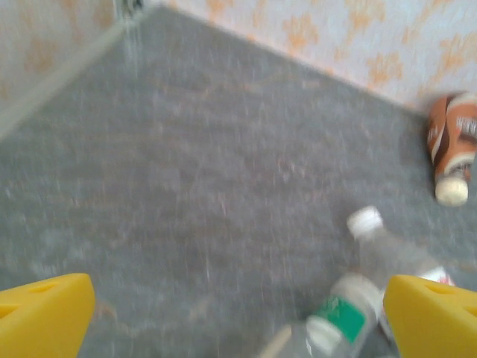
forward gripper travel left to the brown bottle at pixel (x=455, y=145)	290 mm
lateral move to align with the brown bottle at pixel (x=455, y=145)	277 mm to the right
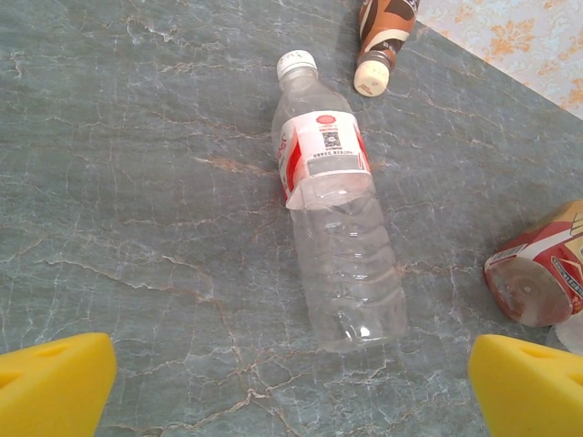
forward gripper travel left to the brown bottle at pixel (x=382, y=36)	320 mm
lateral move to align with the brown bottle at pixel (x=382, y=36)	86 mm to the right
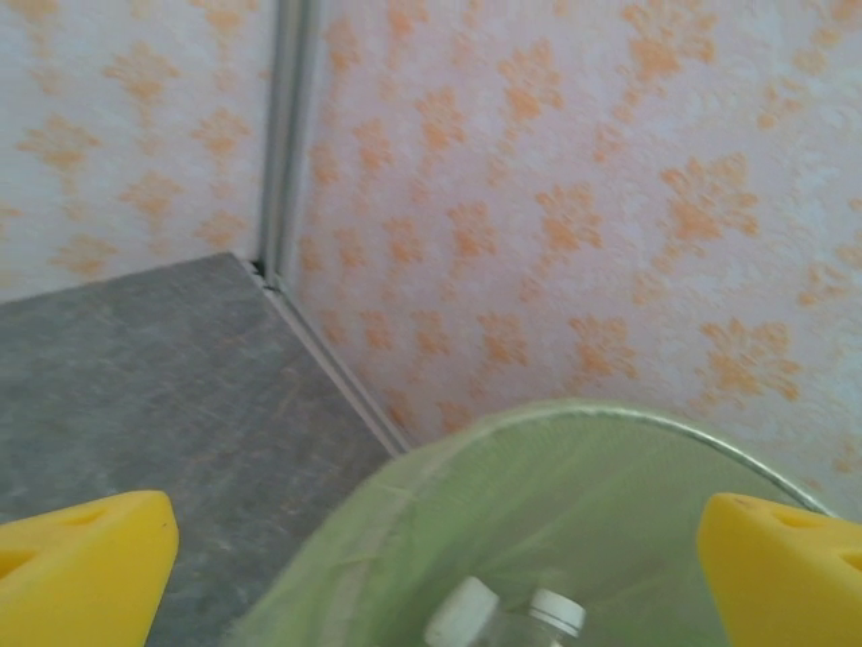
forward gripper travel left to the green-lined round bin at pixel (x=406, y=541)	68 mm
lateral move to align with the green-lined round bin at pixel (x=406, y=541)	11 mm to the left
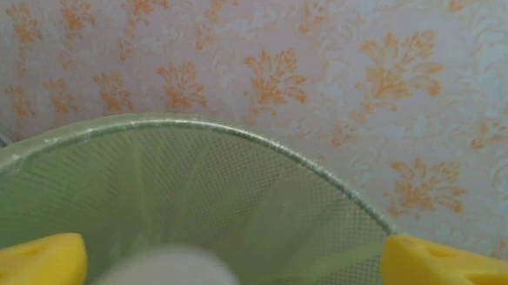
forward gripper travel left to the bin at pixel (x=212, y=130)	111 mm
lateral move to align with the bin at pixel (x=212, y=130)	13 mm to the left
